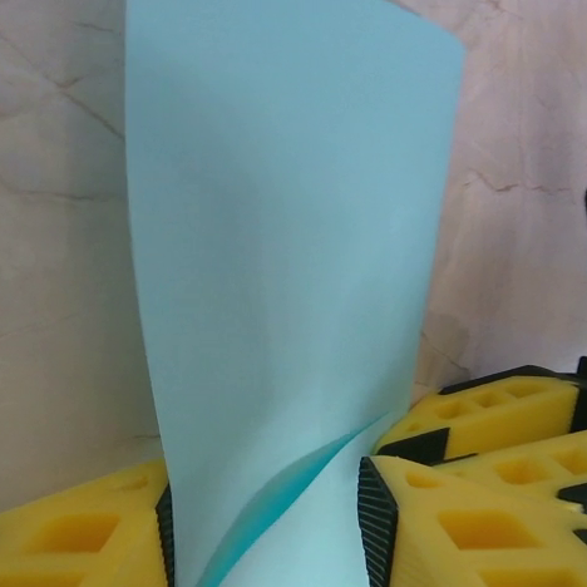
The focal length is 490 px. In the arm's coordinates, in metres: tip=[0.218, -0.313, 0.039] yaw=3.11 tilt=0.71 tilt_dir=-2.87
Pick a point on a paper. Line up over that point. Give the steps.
Paper: at (280, 243)
Going straight down, the gripper lands at: (232, 449)
Offset right in the picture ≈ 0.016 m
Offset up in the picture ≈ 0.042 m
Picture right, in the arm's axes = (cos(yaw), sin(yaw)) = (cos(3.11), sin(3.11)) = (-1.000, 0.032)
Picture up, in the arm's axes = (-sin(yaw), cos(yaw)) = (-0.032, -1.000)
Move = offset right × picture right + offset up × picture up = 0.016 × (-1.000, 0.032) + 0.042 × (-0.032, -1.000) = (-0.017, -0.041) m
New position = tip + move = (0.218, -0.313) + (-0.017, -0.041) = (0.201, -0.354) m
Distance to move = √((-0.017)² + (-0.041)²) = 0.044 m
Lined up already (within 0.02 m)? 0.044 ≥ 0.02, so no
